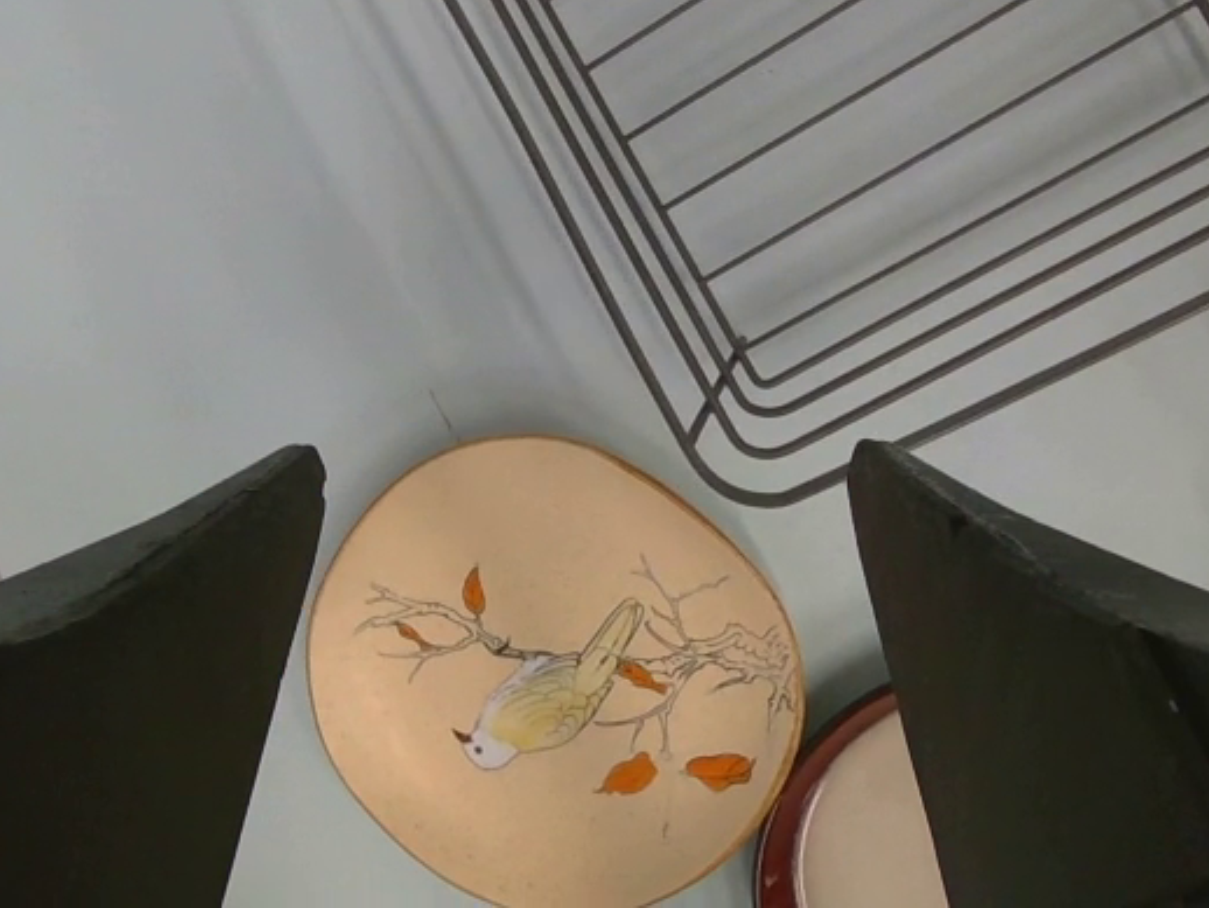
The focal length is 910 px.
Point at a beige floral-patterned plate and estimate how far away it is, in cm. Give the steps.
Pixel: (556, 675)
Endpoints: (375, 504), (727, 855)
Apparent span = √((727 − 375)² + (855 − 504)²) = 497 px
Physical span ≈ 20.2 cm
Distance from the camera = focal length × physical span ÷ apparent span = 910 × 20.2 ÷ 497 = 37.0 cm
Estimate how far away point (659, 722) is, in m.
0.377
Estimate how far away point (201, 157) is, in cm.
39.5
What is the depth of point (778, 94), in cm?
34.8
